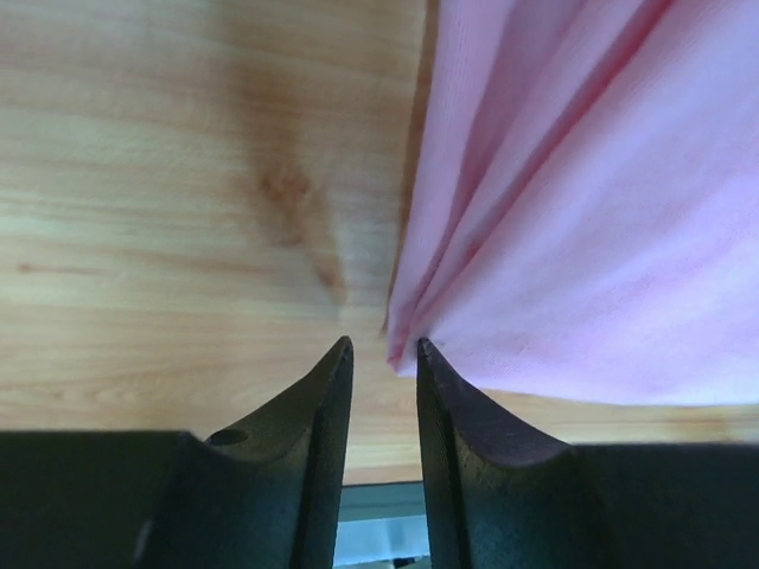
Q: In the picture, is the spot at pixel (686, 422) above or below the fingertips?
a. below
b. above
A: a
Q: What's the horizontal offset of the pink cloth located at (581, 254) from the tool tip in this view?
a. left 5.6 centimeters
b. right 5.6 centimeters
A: b
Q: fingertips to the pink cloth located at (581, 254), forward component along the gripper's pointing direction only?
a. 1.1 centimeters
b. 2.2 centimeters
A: a
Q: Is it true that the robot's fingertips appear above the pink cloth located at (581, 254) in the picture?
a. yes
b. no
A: b
